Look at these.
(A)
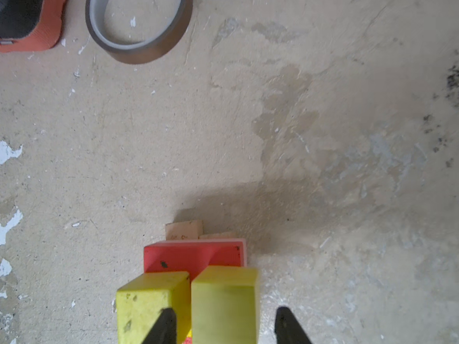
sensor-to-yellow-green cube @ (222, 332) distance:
11.7 centimeters
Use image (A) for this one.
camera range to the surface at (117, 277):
20.6 centimeters
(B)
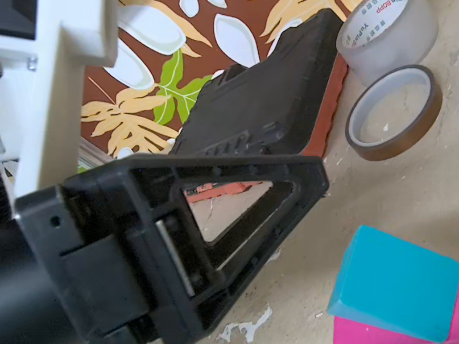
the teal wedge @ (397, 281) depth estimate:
12.6 centimeters
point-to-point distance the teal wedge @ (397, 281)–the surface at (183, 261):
7.9 centimeters
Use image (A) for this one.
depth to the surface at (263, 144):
20.0 centimeters
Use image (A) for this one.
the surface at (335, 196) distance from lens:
18.6 centimeters
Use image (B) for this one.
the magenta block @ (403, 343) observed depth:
12.9 centimeters
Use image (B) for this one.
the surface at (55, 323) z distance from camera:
15.1 centimeters
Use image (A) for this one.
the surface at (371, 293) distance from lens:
17.5 centimeters
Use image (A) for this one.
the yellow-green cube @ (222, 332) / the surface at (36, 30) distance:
25.6 centimeters
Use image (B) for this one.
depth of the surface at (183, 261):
14.9 centimeters
